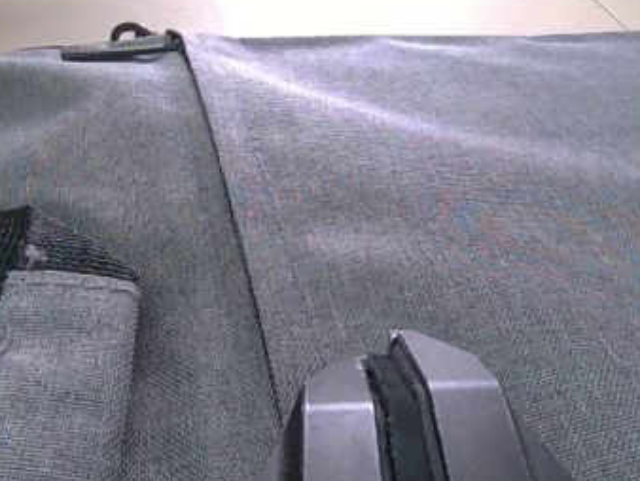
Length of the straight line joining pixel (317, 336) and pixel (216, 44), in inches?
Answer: I'd say 4.8 inches.
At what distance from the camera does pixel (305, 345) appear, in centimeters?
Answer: I'd estimate 11.9 centimeters.
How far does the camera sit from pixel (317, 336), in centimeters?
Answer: Depth: 12.1 centimeters.
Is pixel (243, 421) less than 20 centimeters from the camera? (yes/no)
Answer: Yes.
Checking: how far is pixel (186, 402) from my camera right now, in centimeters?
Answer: Somewhere near 11.3 centimeters.
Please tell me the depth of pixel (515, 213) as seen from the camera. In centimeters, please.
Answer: It's 15.3 centimeters away.
